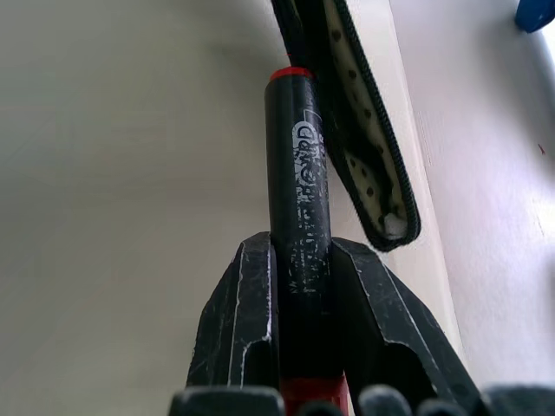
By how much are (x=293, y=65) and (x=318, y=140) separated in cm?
4.1

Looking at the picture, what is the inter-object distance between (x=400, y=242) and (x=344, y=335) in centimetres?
7.1

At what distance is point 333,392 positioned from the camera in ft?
0.245

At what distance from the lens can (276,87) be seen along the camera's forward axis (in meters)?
0.107

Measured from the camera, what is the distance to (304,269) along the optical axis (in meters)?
0.084

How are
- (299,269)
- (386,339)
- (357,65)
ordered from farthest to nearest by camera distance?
(357,65)
(299,269)
(386,339)

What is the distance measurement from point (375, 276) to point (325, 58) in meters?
0.088

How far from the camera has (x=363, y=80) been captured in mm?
123

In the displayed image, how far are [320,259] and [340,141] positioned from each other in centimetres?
7.2

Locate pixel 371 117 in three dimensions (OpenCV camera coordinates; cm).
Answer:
(3.6, -3.3, 12.6)

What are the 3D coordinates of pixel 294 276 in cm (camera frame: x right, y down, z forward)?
(0.5, 1.7, 8.3)

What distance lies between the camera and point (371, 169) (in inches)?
5.45

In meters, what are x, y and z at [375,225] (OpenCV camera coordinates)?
(0.043, 0.007, 0.142)

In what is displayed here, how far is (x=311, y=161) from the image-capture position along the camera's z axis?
97 mm

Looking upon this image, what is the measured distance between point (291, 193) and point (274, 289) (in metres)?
0.031

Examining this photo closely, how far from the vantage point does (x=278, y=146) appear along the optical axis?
0.099 metres

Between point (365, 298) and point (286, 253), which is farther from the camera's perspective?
point (286, 253)

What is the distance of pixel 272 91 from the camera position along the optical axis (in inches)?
4.23

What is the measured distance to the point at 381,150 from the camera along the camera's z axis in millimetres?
128

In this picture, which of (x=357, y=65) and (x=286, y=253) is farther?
(x=357, y=65)

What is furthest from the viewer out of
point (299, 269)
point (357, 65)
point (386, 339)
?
point (357, 65)

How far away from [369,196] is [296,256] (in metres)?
0.069

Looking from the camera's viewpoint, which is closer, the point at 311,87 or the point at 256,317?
the point at 256,317
